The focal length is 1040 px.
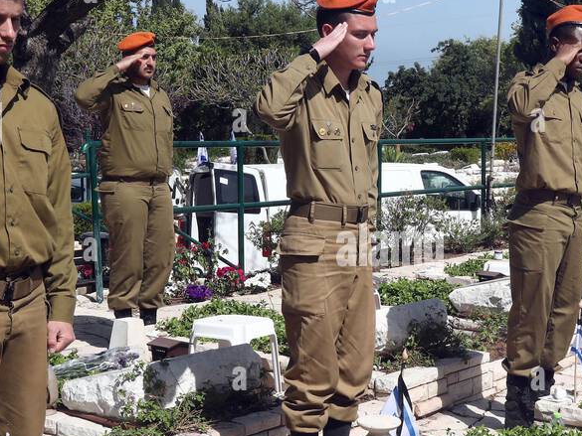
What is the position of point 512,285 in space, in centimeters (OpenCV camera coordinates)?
(131, 40, 604)

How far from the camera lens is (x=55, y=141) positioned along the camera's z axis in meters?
4.12

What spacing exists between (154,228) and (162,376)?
85.7 inches

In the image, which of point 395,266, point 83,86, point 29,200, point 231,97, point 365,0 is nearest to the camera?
point 29,200

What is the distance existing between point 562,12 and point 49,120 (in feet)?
10.5

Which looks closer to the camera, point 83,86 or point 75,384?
point 75,384

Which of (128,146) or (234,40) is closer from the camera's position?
(128,146)

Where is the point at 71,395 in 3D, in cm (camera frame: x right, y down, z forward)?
(-119, 97, 572)

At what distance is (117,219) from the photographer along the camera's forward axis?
7.49 m

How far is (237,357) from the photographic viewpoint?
591cm

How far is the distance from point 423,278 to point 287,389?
16.5 feet

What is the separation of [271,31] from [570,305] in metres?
32.5

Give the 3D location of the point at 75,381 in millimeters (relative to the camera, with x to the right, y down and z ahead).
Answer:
(-1170, 898, 5746)

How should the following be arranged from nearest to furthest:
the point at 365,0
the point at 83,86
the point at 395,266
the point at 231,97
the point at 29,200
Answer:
1. the point at 29,200
2. the point at 365,0
3. the point at 83,86
4. the point at 395,266
5. the point at 231,97

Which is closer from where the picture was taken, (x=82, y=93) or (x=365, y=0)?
(x=365, y=0)

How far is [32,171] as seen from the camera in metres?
3.93

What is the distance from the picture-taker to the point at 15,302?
3.88 metres

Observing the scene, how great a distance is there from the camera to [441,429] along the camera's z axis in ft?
20.0

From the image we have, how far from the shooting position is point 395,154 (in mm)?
23950

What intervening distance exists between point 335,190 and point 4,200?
166 centimetres

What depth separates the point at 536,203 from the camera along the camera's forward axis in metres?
6.00

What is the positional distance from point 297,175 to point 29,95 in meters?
1.39

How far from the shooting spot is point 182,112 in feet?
109
